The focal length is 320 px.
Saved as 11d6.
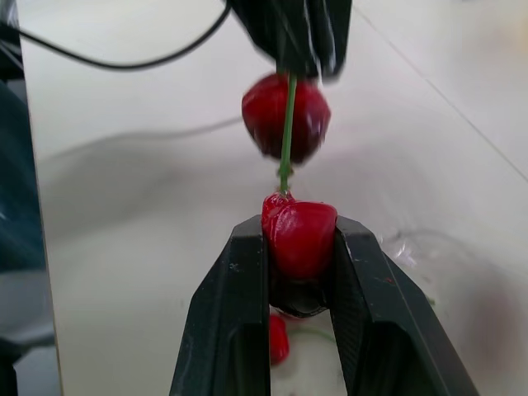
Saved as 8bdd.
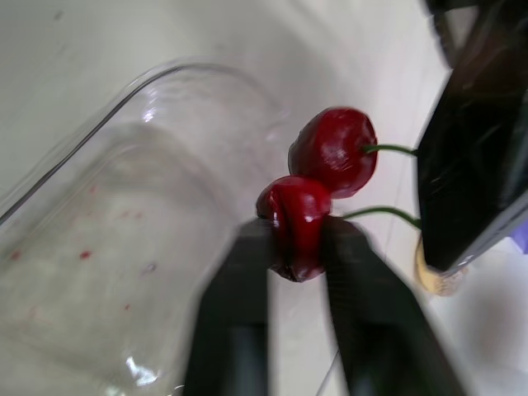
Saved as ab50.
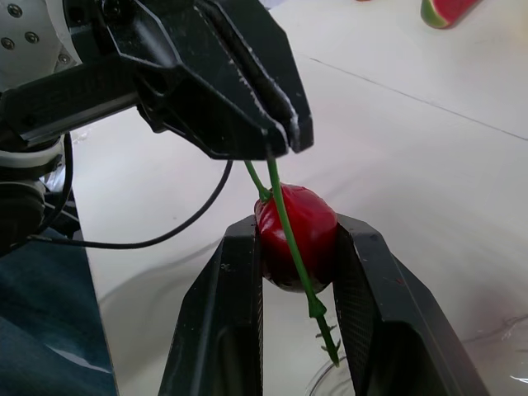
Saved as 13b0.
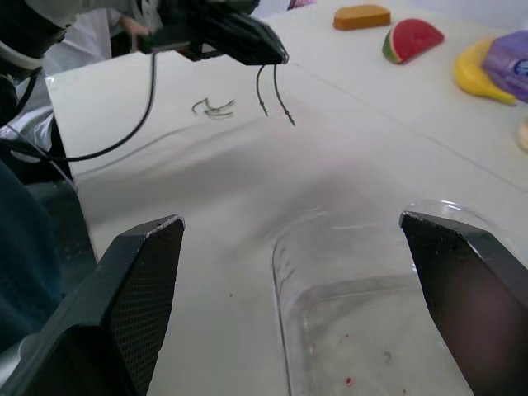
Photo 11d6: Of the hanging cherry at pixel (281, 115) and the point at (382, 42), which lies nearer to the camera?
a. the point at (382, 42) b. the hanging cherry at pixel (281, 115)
b.
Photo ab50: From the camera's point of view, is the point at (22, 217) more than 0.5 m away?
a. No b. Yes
a.
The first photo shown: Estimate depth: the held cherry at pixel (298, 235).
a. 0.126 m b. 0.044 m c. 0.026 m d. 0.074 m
d.
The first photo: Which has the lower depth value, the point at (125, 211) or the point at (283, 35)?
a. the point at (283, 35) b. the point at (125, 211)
a.
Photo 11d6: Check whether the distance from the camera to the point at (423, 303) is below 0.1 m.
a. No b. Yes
b.
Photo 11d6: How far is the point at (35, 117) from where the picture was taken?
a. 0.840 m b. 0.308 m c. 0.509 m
b.
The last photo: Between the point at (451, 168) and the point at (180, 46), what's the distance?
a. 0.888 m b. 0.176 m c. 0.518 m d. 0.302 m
d.
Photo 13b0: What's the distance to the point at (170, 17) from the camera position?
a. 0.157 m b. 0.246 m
b.
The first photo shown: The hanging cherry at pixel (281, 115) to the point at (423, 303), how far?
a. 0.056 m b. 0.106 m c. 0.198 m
a.
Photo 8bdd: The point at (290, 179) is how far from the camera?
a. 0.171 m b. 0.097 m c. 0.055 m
b.
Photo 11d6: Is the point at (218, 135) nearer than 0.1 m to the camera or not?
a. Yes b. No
b.
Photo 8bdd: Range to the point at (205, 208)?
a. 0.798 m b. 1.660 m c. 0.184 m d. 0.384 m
c.
